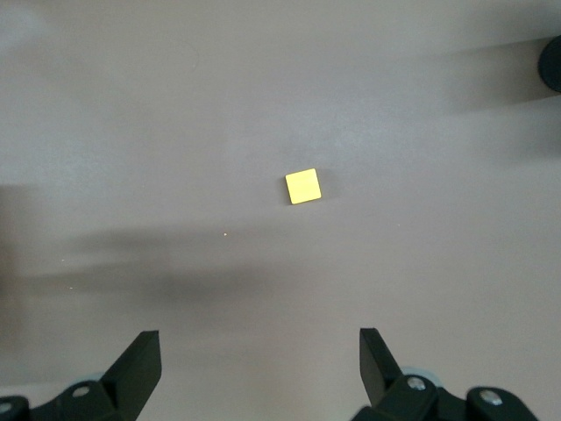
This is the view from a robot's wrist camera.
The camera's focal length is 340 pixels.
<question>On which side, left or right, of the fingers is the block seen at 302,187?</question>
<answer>right</answer>
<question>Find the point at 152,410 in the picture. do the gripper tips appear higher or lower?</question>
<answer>higher</answer>
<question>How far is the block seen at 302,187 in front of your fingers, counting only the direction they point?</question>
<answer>40.9 cm</answer>
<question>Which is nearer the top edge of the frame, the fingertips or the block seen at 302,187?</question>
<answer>the block seen at 302,187</answer>
